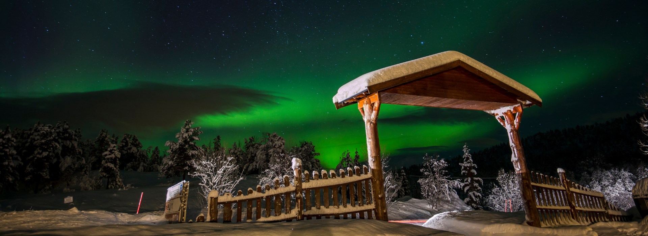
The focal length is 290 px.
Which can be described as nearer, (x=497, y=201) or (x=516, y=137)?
(x=516, y=137)

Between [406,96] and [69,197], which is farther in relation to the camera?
[69,197]

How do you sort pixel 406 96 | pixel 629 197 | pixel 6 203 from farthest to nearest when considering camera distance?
pixel 629 197, pixel 6 203, pixel 406 96

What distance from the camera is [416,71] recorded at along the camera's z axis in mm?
7461

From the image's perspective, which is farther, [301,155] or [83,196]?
[301,155]

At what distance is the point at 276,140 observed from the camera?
4394 centimetres

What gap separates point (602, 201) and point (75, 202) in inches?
1618

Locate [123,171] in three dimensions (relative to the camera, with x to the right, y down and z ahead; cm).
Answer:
(-3796, 1017, 5481)

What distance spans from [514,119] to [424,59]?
4.33 metres

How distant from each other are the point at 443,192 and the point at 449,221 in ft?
101

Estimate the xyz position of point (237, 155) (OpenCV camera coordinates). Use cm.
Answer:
(-1700, 736, 5675)

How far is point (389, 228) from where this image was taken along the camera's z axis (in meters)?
5.30

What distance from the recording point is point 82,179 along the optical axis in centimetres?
3884

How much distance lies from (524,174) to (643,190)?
220 inches

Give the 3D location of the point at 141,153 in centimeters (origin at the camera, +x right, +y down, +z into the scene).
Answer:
(-4063, 795, 6475)

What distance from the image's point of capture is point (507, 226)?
756cm

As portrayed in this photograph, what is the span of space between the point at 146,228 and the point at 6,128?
149ft

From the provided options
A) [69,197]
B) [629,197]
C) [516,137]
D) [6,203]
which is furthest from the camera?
[629,197]

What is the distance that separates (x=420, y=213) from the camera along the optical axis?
3609cm

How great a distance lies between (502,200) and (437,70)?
44397 mm

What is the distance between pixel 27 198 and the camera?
29062mm

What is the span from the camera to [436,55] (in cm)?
802

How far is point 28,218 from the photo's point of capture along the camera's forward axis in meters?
10.7
